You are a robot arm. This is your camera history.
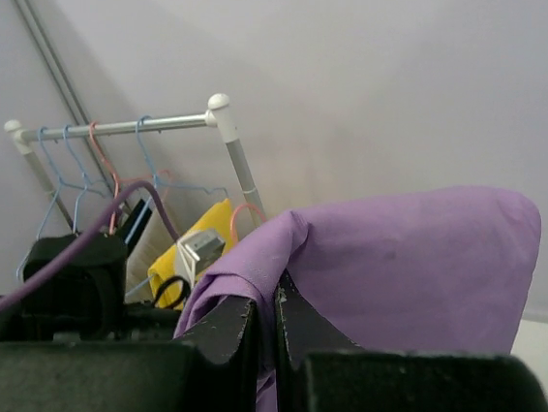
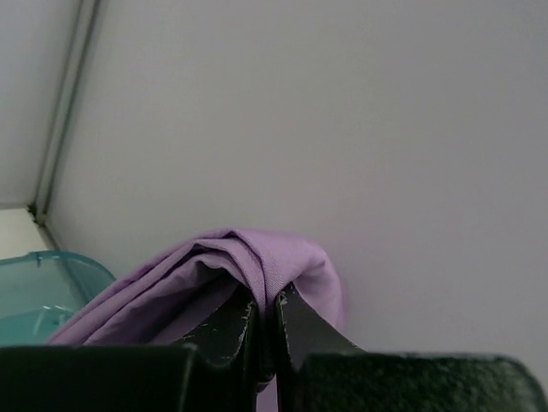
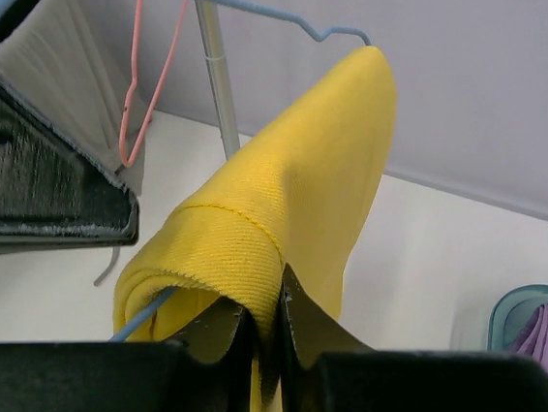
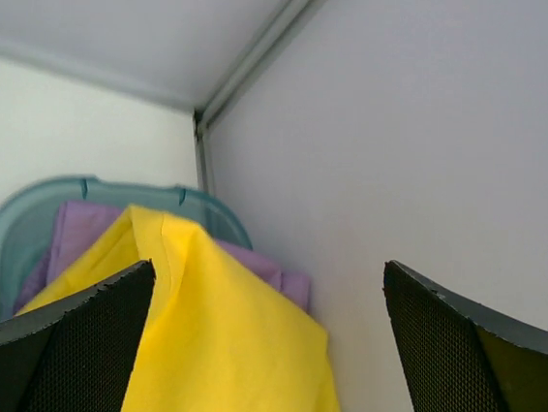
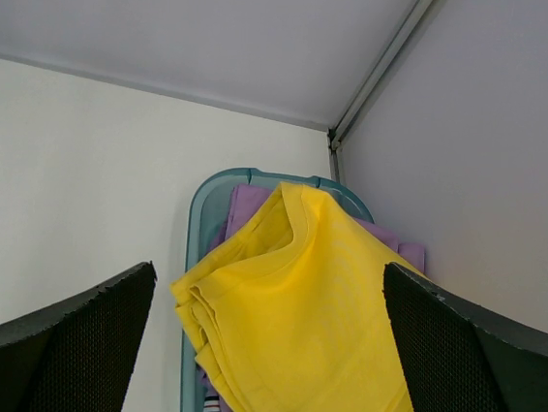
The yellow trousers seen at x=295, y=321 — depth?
about 40.6cm
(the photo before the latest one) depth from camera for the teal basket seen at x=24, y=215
about 31.3cm
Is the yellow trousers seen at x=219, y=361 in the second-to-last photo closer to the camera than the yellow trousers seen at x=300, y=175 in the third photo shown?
no
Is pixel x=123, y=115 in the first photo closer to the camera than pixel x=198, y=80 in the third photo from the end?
no
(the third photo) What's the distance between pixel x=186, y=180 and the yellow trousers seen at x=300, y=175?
about 54.1cm
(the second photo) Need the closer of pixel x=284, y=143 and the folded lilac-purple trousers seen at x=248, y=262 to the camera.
the folded lilac-purple trousers seen at x=248, y=262
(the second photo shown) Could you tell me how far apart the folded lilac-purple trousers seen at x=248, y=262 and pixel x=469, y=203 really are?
about 22.7cm
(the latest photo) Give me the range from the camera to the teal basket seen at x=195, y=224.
about 44.2cm
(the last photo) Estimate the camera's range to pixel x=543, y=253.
about 32.6cm
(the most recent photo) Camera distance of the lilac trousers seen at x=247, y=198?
about 48.6cm
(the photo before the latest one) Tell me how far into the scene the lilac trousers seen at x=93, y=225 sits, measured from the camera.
about 34.0cm
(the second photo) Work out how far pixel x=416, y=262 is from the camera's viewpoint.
about 30.7cm
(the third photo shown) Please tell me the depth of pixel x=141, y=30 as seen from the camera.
about 70.0cm
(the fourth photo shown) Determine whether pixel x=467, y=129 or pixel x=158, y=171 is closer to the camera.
pixel x=467, y=129
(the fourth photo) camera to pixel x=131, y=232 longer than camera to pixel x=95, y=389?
yes
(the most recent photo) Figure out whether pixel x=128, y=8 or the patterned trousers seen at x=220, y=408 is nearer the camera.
the patterned trousers seen at x=220, y=408
